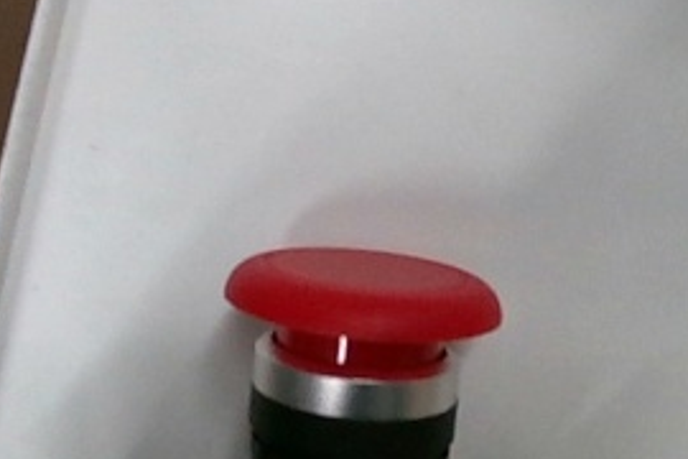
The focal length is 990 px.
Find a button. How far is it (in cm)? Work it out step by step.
Location: (360, 297)
Endpoints: (237, 307), (499, 321)
Apparent span = sqrt((499 - 237)**2 + (321 - 307)**2) = 262 px
Real span ~ 3.6 cm
Depth = focal length * real span / apparent span = 990 * 3.6 / 262 = 13.6 cm
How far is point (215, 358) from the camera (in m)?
0.16
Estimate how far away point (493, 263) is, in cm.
16.2
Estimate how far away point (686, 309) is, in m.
0.17
